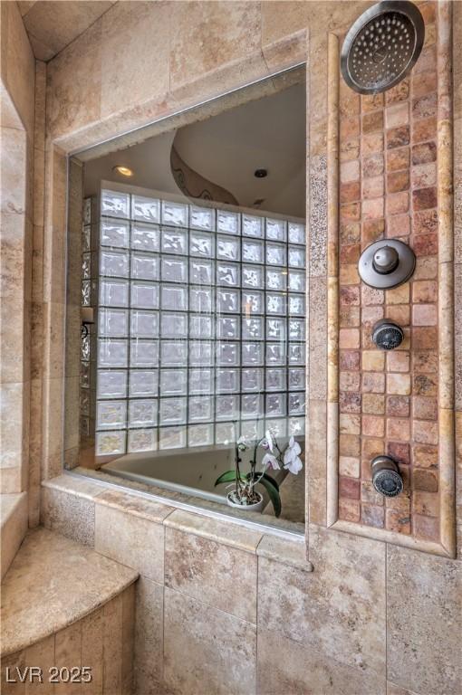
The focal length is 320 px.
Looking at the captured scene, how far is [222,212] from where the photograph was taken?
1.78 metres

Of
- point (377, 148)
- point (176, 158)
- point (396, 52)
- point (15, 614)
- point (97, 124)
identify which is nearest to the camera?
point (396, 52)

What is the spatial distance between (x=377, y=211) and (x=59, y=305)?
1.31 metres

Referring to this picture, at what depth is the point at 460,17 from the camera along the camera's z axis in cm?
71

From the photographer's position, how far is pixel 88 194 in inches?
61.6

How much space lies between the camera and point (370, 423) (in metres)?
0.80

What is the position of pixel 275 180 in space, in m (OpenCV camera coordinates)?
(0.21, -0.79, 1.51)

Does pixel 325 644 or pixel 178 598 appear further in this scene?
pixel 178 598

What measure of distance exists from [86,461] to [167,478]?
1.38 feet

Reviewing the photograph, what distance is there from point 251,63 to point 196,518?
4.80 feet

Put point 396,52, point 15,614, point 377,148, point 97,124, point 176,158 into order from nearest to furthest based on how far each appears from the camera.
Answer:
1. point 396,52
2. point 377,148
3. point 15,614
4. point 97,124
5. point 176,158

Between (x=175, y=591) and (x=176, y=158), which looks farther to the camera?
(x=176, y=158)

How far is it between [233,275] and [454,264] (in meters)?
1.13

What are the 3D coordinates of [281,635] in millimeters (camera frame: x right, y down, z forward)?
(140, 805, 887)

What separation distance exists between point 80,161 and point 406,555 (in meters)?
1.91

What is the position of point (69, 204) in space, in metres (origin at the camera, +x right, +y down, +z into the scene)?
(-0.75, -0.66, 1.47)

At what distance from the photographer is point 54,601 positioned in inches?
38.9

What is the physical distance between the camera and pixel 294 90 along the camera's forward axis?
3.36 feet

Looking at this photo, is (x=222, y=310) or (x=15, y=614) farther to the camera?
(x=222, y=310)

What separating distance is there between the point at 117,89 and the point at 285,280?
984 millimetres

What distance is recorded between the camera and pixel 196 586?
101 centimetres

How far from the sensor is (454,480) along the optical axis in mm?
708

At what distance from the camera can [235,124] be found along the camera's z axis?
1325 mm
